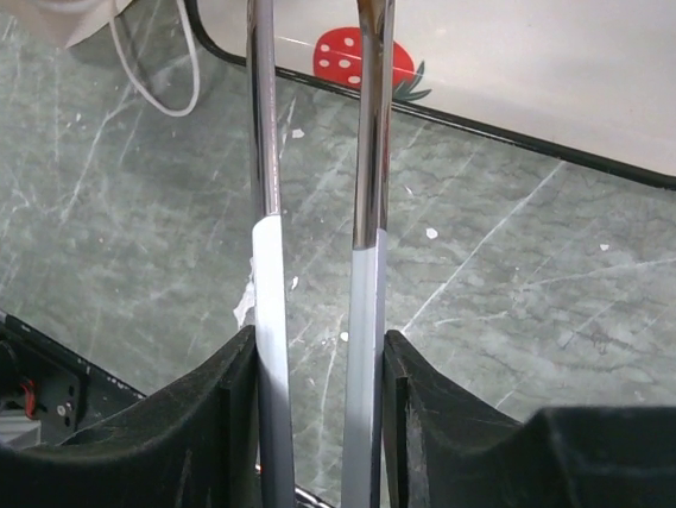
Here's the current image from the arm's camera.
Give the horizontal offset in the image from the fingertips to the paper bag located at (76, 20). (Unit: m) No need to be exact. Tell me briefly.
Approximately 0.20 m to the left.
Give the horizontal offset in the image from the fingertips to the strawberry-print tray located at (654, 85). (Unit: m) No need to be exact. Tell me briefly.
Approximately 0.16 m to the right.
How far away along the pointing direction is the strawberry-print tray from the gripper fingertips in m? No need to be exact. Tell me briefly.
Still 0.16 m.
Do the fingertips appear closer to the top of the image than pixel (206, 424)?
Yes.
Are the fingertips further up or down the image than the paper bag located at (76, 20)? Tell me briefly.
In the image, the fingertips appear further down.
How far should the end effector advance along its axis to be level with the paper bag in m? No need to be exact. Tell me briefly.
The paper bag: 0.31 m.
